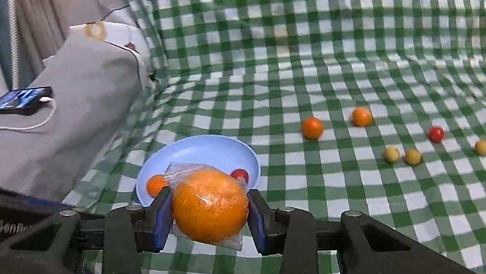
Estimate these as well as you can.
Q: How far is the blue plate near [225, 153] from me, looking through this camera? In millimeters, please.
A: 511mm.
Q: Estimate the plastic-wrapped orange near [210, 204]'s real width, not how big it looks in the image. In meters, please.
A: 0.031m.
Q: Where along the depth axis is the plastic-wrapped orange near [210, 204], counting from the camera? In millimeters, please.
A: 118mm.
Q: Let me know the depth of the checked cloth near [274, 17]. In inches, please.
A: 28.7in.
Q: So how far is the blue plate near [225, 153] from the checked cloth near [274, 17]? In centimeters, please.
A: 41.4cm.
